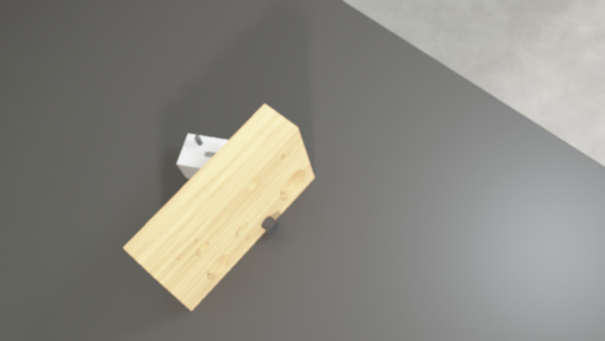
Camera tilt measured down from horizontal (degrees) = 62
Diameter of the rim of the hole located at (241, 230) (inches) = 0.8
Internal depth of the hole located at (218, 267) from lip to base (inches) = 0.3
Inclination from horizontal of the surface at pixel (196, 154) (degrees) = 0
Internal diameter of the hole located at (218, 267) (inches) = 1.4
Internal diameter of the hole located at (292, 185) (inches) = 1.8
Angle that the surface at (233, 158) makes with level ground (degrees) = 0
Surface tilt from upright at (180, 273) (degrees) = 0
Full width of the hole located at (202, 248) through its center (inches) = 0.7
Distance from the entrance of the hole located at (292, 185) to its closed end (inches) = 0.4
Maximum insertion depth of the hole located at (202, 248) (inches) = 0.3
